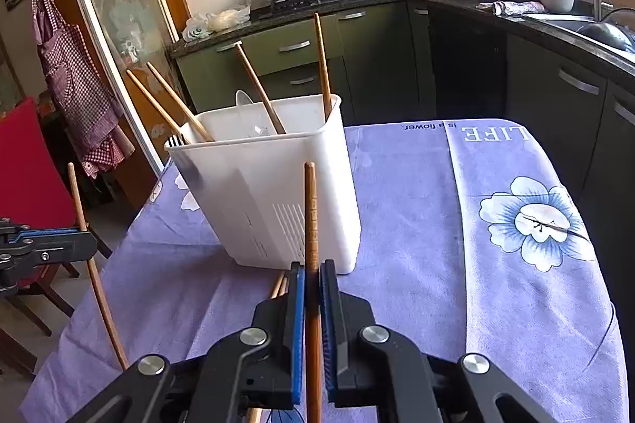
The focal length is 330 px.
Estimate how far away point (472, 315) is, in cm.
23.1
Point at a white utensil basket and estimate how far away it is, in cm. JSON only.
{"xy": [246, 184], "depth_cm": 24.8}
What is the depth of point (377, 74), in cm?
165.6
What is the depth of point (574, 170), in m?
0.590
